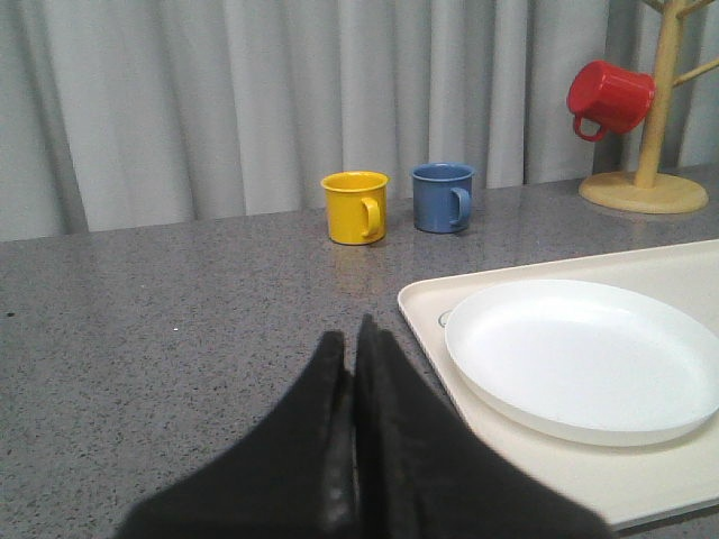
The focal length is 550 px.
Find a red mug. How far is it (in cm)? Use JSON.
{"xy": [612, 96], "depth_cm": 65.7}
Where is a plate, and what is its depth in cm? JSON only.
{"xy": [585, 362], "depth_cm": 40.0}
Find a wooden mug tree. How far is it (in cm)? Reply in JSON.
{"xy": [645, 191], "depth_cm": 72.8}
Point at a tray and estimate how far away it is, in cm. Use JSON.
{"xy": [633, 485], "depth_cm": 29.8}
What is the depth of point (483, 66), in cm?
75.8
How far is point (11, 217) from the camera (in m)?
0.69
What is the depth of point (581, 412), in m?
0.35
